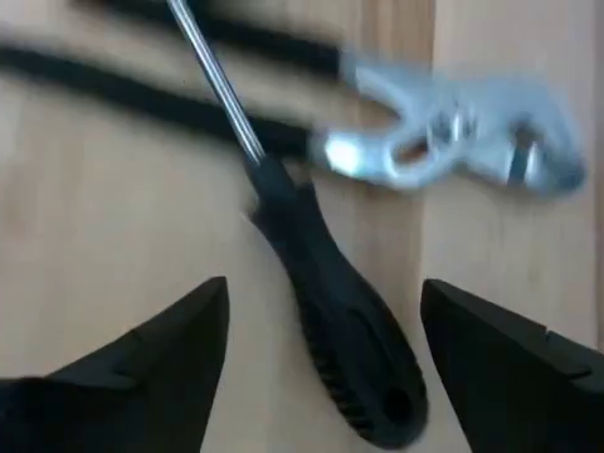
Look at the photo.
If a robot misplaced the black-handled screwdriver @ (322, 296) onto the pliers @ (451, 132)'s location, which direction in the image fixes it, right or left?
left
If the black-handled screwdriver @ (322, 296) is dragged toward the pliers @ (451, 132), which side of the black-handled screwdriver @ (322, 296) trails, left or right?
left
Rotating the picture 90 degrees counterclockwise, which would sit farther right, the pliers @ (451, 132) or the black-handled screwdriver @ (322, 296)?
the black-handled screwdriver
